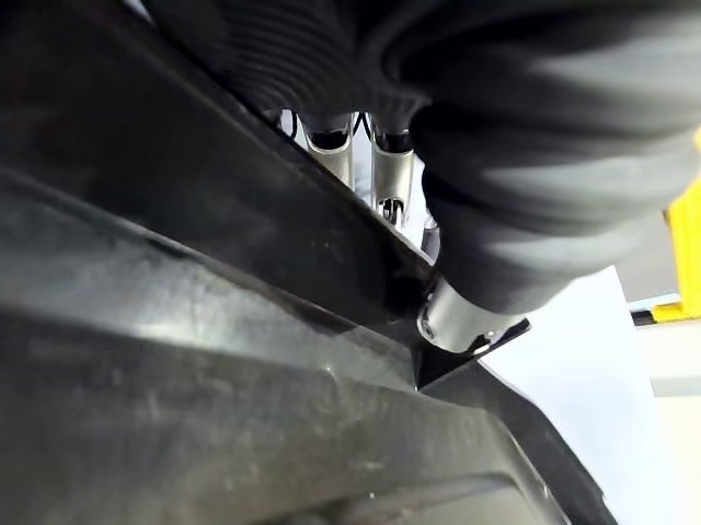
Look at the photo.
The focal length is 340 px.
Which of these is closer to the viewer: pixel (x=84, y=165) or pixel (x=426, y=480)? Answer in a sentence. In the comparison between pixel (x=84, y=165) and pixel (x=426, y=480), the closer to the camera is pixel (x=84, y=165).
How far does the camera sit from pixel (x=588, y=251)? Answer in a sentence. Judging by eye, pixel (x=588, y=251) is 2.4 inches from the camera.
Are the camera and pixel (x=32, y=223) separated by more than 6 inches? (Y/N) N
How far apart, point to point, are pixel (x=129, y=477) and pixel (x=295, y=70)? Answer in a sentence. The distance from pixel (x=129, y=477) to pixel (x=295, y=70) is 4.1 inches.
